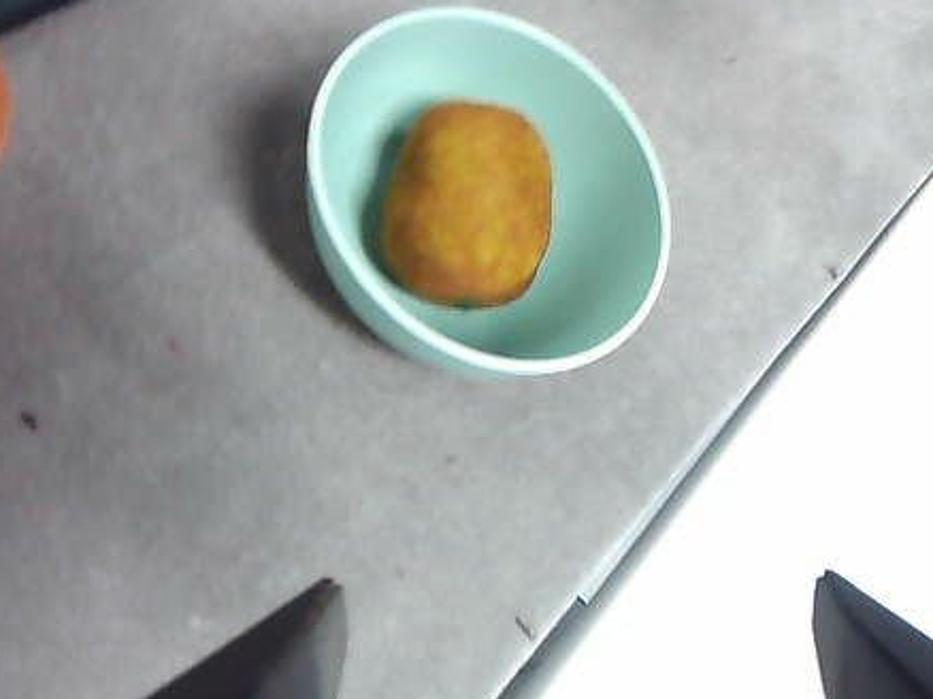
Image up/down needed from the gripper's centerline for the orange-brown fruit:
up
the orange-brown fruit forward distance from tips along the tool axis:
197 millimetres
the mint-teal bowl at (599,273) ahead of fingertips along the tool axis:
220 millimetres
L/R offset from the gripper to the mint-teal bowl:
right by 5 millimetres
